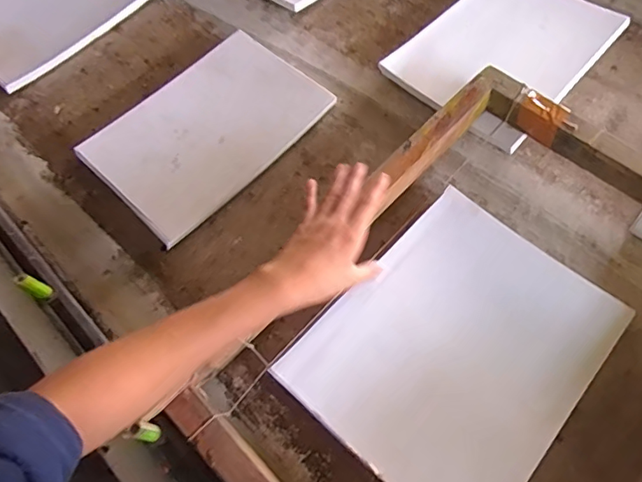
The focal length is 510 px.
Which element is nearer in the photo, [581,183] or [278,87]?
[581,183]

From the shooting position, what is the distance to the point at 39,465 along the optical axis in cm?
32.1

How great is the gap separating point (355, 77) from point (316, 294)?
35.0cm

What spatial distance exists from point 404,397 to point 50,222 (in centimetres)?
45.6

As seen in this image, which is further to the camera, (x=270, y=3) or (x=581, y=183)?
(x=270, y=3)

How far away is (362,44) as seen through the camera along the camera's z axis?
691mm

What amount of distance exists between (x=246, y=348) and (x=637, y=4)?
0.695 metres

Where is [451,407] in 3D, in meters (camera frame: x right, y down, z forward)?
(0.120, 0.152, 0.470)

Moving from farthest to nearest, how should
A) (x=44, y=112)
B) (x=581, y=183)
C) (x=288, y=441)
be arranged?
(x=44, y=112) → (x=581, y=183) → (x=288, y=441)

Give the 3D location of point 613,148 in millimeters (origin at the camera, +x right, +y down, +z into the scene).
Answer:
(310, -97, 516)

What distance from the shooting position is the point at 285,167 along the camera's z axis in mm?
610

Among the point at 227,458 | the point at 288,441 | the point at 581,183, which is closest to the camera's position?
the point at 227,458

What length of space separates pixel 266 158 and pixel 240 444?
1.042 feet

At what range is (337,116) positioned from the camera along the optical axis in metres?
0.634

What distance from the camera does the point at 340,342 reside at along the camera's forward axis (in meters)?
0.497

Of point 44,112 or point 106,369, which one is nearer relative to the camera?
point 106,369

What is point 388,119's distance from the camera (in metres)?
0.630

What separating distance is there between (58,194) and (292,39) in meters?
0.372

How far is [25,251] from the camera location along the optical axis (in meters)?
0.576

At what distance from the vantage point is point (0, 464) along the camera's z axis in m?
0.306

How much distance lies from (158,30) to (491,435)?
27.24 inches

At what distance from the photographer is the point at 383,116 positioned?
2.075 ft

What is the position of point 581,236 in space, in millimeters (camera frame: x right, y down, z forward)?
(280, -5, 531)
